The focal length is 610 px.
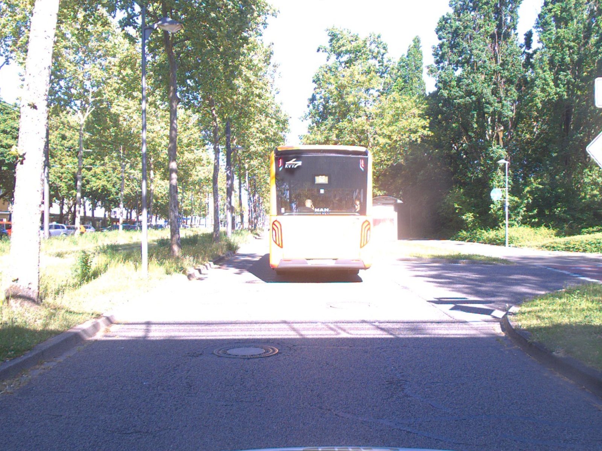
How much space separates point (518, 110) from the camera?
129 ft

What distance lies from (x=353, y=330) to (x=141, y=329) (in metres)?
3.03

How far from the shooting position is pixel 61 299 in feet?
30.7

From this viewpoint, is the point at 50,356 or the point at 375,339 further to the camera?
the point at 375,339

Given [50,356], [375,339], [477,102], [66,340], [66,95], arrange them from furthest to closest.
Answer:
[66,95] → [477,102] → [375,339] → [66,340] → [50,356]

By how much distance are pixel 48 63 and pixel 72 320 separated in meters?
3.54

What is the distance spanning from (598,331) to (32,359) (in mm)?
6506

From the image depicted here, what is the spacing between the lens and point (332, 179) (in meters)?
14.4

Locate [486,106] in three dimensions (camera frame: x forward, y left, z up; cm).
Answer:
(3480, -1073, 653)

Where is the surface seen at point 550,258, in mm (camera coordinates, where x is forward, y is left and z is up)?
(23725, -9851, -1242)

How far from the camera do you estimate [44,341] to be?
7.17 metres

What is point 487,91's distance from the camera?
1360 inches

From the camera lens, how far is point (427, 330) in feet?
28.2

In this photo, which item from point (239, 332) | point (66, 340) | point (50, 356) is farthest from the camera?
point (239, 332)

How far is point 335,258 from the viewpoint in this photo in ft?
47.2

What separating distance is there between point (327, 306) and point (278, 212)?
3924 mm

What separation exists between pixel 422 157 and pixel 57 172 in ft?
144

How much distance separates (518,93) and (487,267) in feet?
78.5

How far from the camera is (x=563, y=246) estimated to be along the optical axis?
28.6m

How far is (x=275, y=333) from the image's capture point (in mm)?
8424

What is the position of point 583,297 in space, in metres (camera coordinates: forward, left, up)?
(10.04, -4.74, -1.15)

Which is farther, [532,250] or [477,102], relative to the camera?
[477,102]

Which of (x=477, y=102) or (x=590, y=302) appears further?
(x=477, y=102)
